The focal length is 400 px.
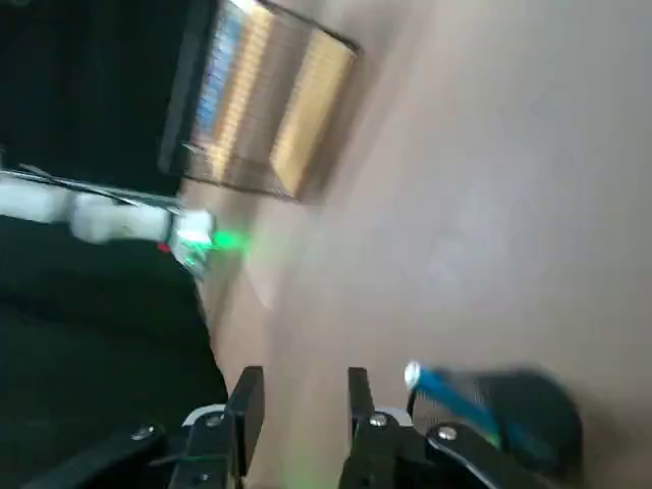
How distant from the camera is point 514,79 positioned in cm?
37.7

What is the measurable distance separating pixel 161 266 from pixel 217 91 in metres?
0.856

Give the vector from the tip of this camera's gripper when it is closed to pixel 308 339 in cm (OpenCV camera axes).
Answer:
(-2.4, 10.4, 51.2)

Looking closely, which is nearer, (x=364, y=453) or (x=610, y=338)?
(x=364, y=453)

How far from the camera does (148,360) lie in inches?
40.60

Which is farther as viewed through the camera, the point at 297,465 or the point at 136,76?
the point at 136,76

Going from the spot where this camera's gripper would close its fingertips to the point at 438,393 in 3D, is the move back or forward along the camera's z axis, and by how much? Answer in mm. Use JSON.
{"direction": "forward", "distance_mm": 134}

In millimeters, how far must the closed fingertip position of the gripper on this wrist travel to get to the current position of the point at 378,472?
79

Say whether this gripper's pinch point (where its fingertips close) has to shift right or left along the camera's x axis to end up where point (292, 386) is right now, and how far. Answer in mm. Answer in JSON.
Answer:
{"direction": "left", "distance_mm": 52}

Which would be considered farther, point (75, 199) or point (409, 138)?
point (75, 199)

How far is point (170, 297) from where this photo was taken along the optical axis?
4.149ft

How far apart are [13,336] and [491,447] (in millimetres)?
1175

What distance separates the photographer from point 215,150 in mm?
694

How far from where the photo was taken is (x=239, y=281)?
1.007m

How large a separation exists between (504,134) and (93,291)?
1192 mm

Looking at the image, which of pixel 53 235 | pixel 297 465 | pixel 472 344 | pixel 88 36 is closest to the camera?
pixel 472 344

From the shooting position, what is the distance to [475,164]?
406mm

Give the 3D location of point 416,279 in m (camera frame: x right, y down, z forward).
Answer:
(0.104, 0.039, 0.462)

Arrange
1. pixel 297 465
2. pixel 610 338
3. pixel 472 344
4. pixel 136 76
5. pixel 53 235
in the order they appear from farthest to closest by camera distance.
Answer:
pixel 136 76, pixel 53 235, pixel 297 465, pixel 472 344, pixel 610 338

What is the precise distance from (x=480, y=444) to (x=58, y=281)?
4.379ft

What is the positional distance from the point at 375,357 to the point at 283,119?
1.469 feet

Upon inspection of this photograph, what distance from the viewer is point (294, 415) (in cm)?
67.6

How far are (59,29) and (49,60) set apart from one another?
0.121 meters

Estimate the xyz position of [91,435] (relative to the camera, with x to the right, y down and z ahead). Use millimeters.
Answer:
(-491, 394, 814)

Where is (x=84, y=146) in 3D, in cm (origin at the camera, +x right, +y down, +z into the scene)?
(-101.8, -41.9, 163.8)

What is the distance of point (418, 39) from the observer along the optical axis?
50.9cm

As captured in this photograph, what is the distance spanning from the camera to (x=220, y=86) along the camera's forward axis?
26.13 inches
